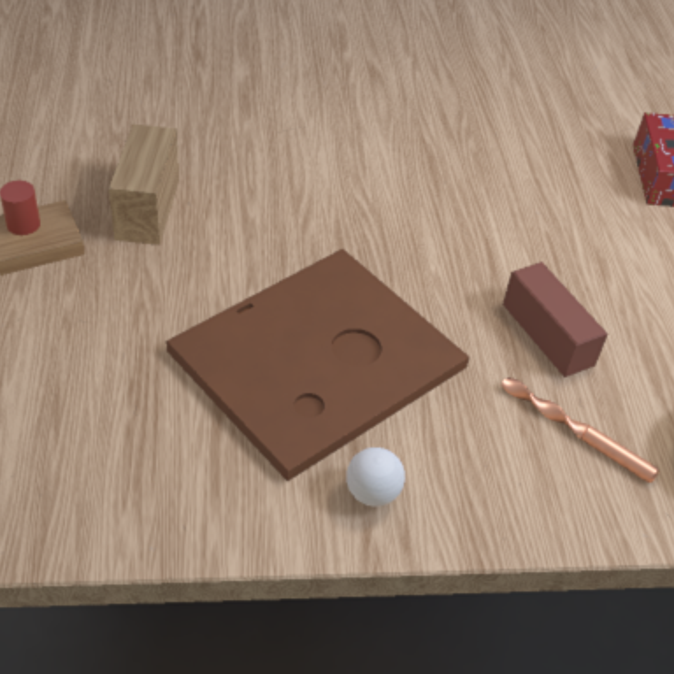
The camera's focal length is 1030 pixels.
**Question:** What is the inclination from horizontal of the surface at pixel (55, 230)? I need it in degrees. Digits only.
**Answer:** 0

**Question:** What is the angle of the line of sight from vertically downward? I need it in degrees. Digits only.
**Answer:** 43

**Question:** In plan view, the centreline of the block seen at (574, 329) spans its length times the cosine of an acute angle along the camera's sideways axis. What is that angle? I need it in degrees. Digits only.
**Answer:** 62

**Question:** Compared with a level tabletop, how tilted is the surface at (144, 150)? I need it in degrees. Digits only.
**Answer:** 0

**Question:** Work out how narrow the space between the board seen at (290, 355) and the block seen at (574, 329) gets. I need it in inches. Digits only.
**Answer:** 2.5

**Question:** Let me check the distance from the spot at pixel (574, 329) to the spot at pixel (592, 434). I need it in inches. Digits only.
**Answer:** 3.3

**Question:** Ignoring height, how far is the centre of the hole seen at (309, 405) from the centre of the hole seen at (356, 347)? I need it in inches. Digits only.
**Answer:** 2.7

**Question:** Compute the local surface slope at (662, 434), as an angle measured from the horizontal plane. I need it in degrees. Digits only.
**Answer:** 0

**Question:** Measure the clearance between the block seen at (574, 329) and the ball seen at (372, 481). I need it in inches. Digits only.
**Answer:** 6.7

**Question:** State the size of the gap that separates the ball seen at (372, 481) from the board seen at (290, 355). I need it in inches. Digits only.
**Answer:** 0.9

